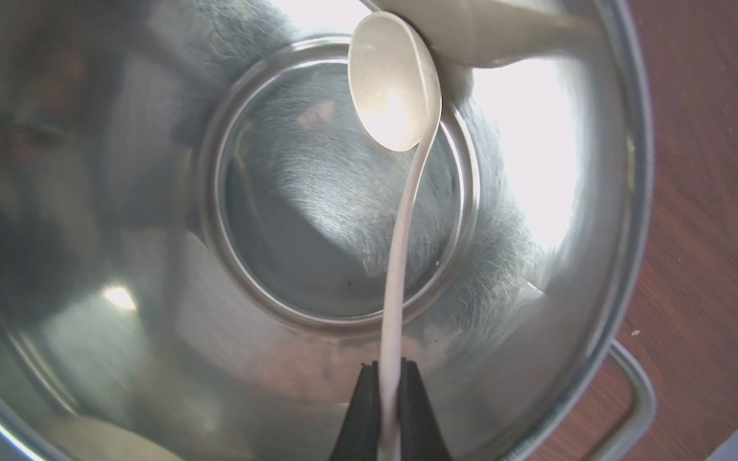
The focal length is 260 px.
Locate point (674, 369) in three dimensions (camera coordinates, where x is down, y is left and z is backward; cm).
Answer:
(15.4, -35.5, -30.7)

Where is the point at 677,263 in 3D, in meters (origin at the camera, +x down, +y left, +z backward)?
(0.033, -0.335, -0.286)

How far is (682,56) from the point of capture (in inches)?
9.86

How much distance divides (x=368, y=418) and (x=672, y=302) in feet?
1.342

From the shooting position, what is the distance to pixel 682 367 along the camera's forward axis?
1.006ft

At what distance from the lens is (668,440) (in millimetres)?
320

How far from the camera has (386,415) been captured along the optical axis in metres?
0.075

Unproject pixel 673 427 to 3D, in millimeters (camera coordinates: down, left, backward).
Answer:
(227, -367, -318)

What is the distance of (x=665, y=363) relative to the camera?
305mm

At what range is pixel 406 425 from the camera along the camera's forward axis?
6.5 cm

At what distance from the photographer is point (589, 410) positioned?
12.25 inches

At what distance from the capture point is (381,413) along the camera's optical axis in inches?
2.94

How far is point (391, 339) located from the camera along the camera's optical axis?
8.7 centimetres
